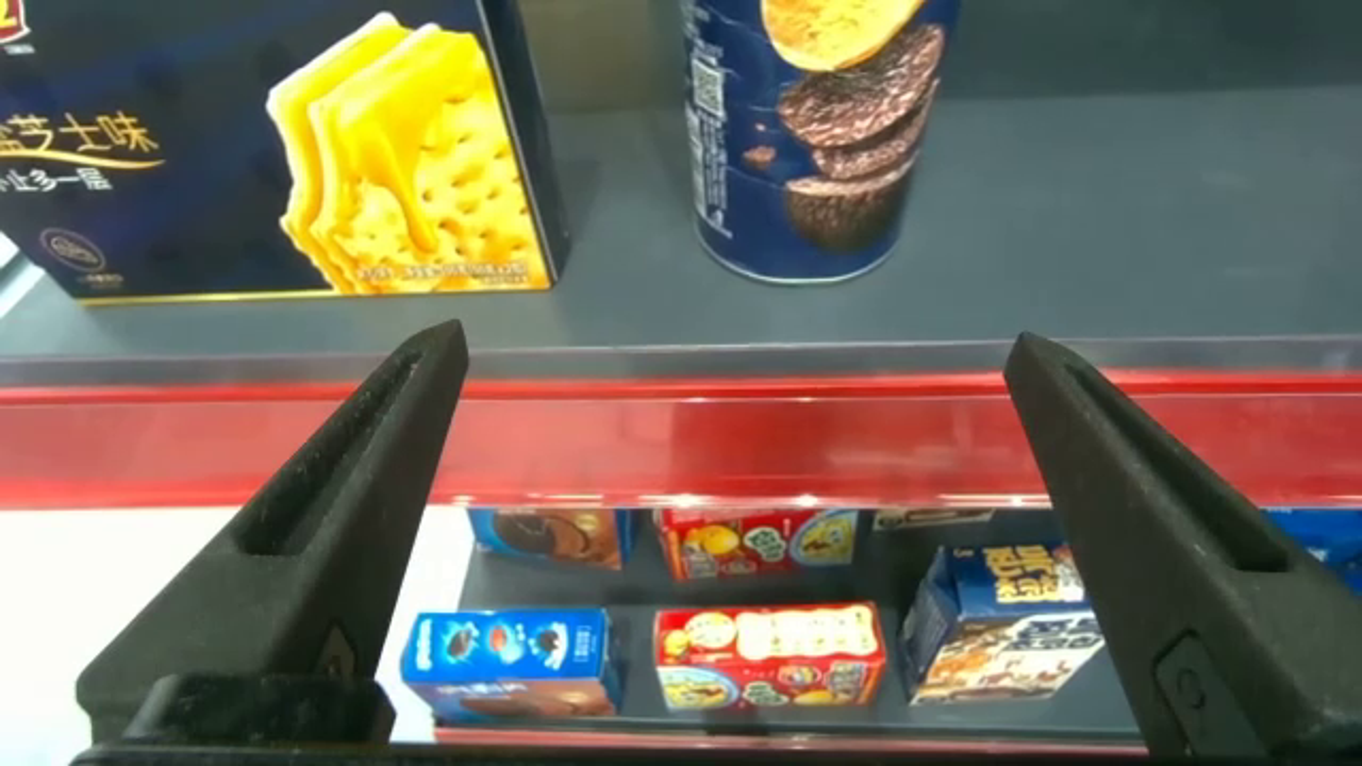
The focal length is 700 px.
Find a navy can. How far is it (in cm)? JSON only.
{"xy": [811, 71], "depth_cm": 15.8}
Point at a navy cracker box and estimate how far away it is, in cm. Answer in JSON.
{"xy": [1001, 626], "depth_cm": 39.4}
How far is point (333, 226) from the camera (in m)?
0.192
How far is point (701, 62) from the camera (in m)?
0.170
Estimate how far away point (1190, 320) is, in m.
0.191
